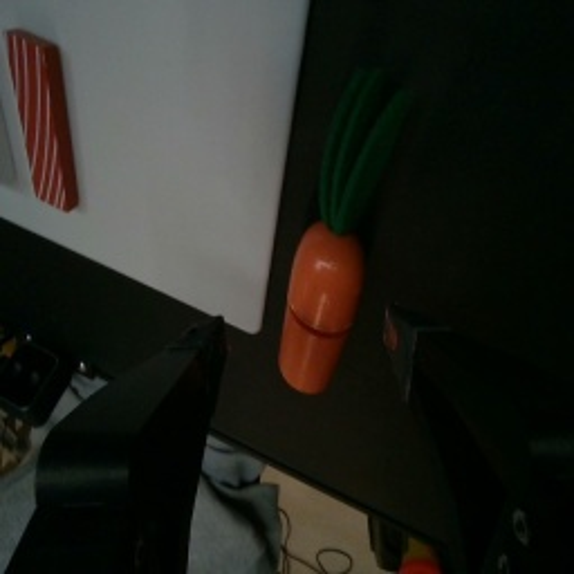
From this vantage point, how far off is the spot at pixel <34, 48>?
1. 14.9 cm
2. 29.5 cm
1. 14.9 cm
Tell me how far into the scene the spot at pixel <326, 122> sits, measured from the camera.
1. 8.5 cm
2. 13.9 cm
2. 13.9 cm
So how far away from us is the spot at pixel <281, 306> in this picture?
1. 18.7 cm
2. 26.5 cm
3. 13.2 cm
1. 18.7 cm
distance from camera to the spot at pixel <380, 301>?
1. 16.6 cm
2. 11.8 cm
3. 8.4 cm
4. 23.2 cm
1. 16.6 cm
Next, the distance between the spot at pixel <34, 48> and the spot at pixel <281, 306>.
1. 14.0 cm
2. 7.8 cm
1. 14.0 cm
